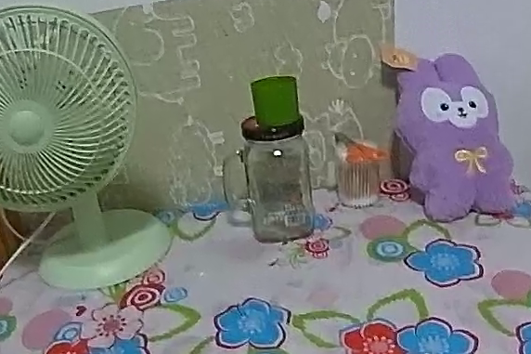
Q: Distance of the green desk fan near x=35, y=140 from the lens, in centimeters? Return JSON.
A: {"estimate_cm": 48.6}
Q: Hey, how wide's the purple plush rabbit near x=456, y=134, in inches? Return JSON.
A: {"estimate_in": 4.7}
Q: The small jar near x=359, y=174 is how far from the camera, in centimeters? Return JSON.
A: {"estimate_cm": 72.9}
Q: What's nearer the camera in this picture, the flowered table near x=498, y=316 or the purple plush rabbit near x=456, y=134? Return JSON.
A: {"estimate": "flowered table"}
